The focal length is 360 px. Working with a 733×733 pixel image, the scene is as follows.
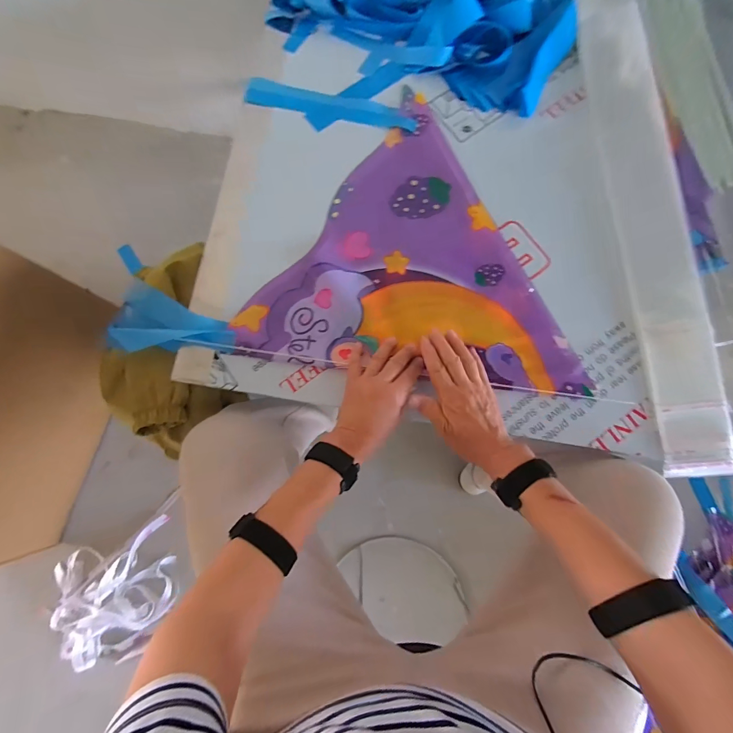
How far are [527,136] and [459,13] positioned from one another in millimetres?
213

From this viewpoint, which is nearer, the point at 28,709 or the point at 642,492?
the point at 642,492

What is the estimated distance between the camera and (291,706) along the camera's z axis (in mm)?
367

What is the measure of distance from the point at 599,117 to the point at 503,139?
0.462 feet

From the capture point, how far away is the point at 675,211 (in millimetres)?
503

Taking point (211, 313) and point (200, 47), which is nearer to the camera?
point (211, 313)

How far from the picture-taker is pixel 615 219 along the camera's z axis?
1.735 ft

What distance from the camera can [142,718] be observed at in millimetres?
203

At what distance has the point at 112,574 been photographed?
2.677 feet

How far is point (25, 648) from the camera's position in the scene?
89.4cm

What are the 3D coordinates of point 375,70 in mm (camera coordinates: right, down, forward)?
(15, -481, 581)

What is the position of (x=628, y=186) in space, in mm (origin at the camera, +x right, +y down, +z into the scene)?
(383, -264, 523)

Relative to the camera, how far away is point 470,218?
0.533m

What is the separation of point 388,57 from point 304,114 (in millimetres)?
168

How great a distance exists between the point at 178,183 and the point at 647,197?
164.5 cm

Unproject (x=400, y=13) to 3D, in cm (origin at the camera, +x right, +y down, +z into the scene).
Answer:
(5.5, -56.6, 57.3)

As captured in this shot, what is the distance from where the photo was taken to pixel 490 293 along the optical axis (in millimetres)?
519

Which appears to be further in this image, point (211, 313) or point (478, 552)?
point (478, 552)

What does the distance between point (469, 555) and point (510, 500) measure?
53.6 centimetres

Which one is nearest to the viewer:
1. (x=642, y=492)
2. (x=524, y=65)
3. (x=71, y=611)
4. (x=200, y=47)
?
(x=642, y=492)

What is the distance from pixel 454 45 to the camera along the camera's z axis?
55.5 cm

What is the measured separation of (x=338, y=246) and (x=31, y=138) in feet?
4.415

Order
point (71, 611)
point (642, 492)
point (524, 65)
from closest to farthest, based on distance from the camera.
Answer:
point (642, 492) < point (524, 65) < point (71, 611)
